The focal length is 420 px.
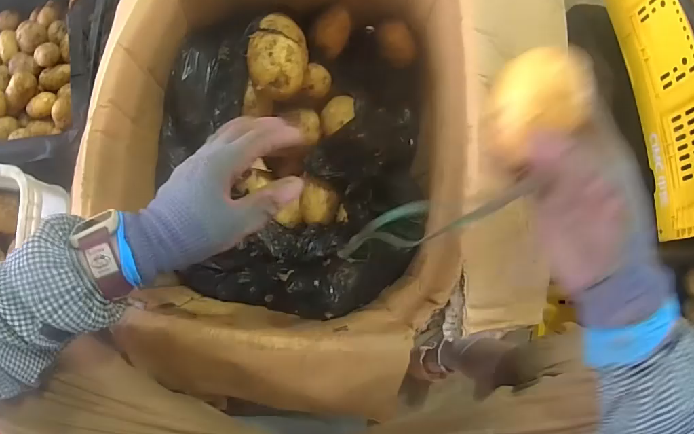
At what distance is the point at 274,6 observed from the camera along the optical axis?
1.862ft

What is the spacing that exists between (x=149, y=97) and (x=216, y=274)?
9.98 inches

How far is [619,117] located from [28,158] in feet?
2.963

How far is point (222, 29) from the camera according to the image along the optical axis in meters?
0.535

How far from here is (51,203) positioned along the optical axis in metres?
0.453

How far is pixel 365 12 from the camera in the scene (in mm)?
626

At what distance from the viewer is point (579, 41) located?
591 millimetres

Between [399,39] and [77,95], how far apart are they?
471 mm

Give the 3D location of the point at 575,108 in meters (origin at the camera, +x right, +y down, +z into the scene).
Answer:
(0.135, -0.058, 0.212)

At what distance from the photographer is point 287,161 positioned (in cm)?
65.8

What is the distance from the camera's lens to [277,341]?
0.349 m

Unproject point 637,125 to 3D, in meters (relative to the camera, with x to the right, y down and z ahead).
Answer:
(0.482, -0.128, 0.554)

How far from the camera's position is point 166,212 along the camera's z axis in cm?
26.7

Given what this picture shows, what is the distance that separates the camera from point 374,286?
20.79 inches

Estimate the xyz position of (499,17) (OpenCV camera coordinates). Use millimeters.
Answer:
(169, -206, 391)

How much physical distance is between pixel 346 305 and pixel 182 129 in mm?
312
